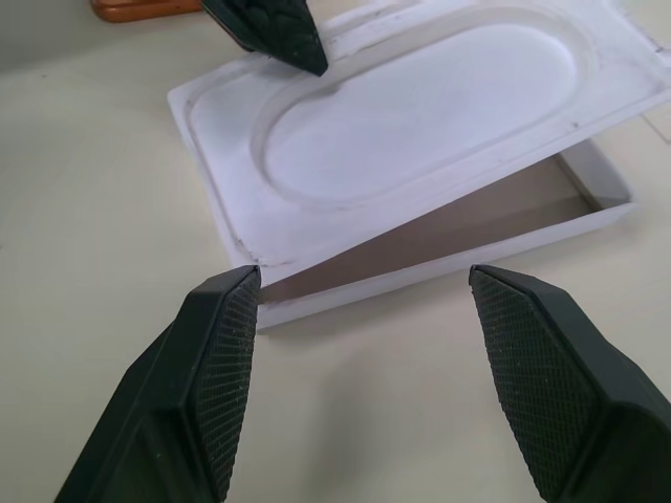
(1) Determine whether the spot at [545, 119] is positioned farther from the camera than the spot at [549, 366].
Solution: Yes.
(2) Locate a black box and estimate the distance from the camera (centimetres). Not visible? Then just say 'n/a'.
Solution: n/a
